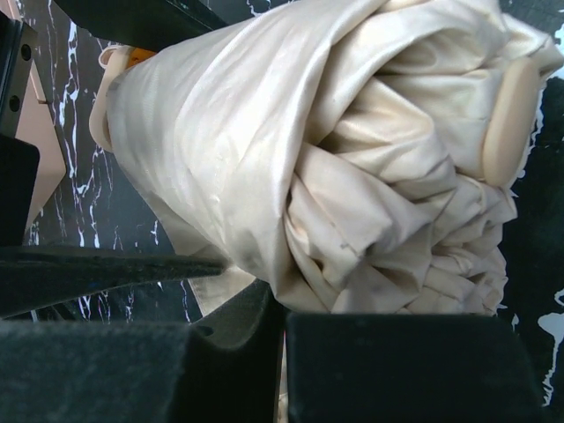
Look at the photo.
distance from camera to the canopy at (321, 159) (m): 0.076
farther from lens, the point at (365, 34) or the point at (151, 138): point at (151, 138)
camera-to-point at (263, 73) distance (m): 0.080
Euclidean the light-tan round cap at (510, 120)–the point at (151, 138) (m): 0.094
